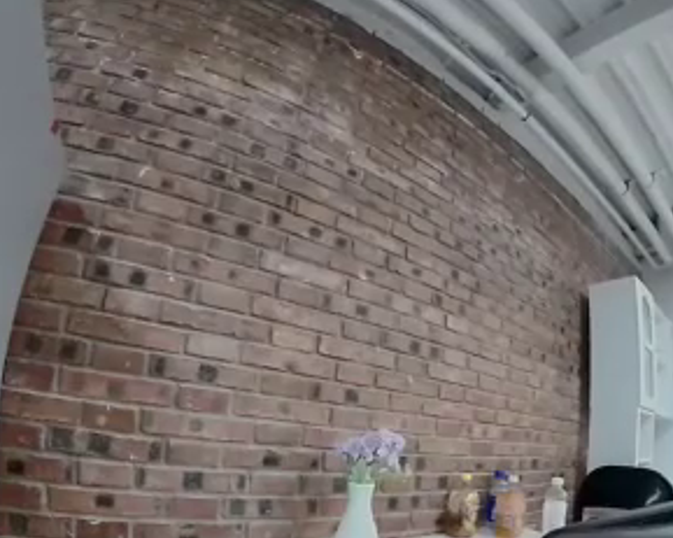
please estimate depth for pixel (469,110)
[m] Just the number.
1.59

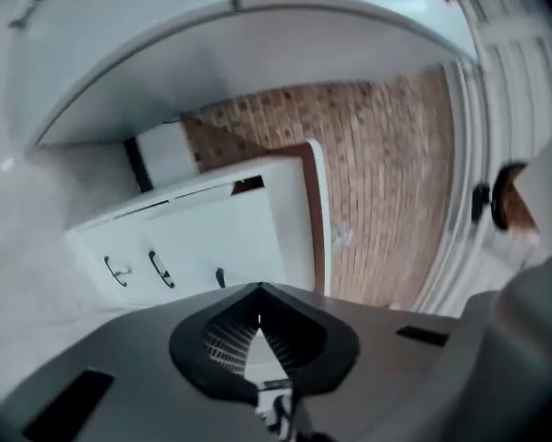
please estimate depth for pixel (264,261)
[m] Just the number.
0.22

